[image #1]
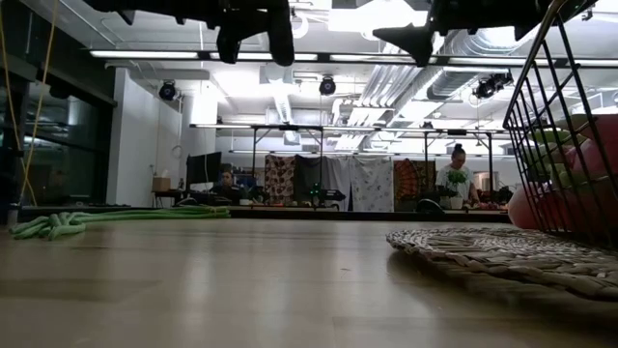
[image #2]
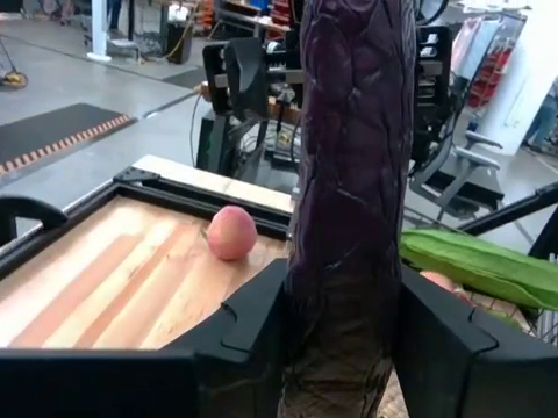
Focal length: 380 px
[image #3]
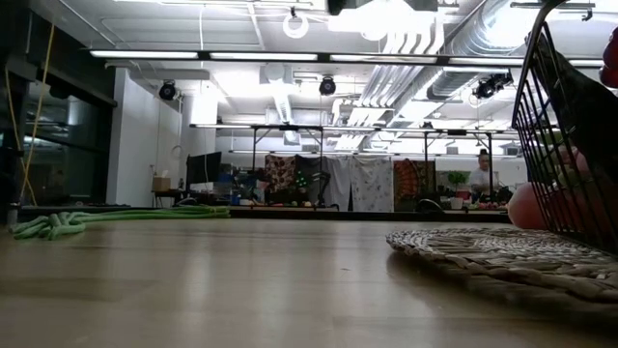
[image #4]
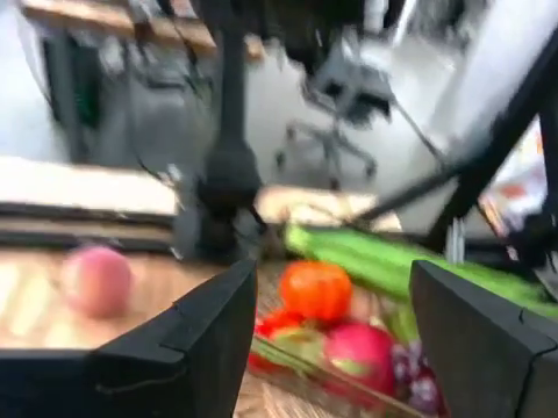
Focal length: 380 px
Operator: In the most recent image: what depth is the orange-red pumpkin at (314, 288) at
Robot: Around 41.0cm.
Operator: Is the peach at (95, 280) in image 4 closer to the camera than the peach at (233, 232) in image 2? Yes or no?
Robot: Yes.
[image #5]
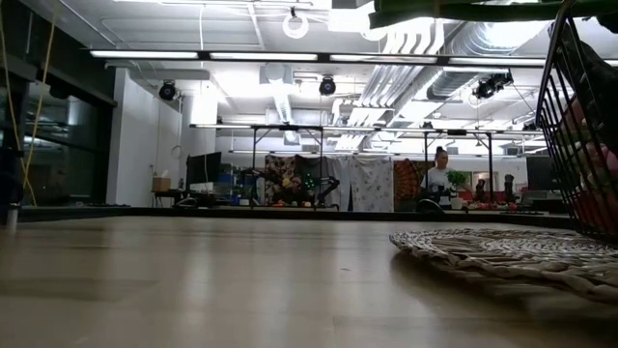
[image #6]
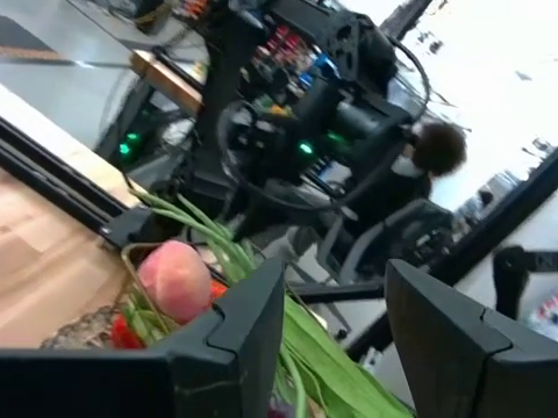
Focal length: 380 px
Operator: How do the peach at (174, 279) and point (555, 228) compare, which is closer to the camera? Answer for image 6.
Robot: The peach at (174, 279).
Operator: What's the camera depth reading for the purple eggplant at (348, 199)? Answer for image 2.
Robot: Around 8.0cm.
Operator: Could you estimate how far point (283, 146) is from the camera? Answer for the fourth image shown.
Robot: Around 253.6cm.
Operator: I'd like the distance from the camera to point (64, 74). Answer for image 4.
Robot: Around 143.5cm.
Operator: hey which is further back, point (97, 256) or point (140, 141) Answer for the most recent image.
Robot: Point (140, 141).
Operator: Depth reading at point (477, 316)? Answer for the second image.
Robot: Around 6.8cm.
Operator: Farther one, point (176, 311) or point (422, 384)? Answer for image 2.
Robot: Point (176, 311).
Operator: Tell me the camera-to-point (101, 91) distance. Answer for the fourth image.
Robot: Around 217.0cm.
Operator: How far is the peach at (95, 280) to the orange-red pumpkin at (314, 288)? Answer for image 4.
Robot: Around 24.7cm.
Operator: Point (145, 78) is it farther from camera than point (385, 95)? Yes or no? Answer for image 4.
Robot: Yes.
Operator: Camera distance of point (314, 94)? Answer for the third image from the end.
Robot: Around 209.8cm.
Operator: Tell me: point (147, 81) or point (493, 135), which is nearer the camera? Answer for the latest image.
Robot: Point (147, 81).
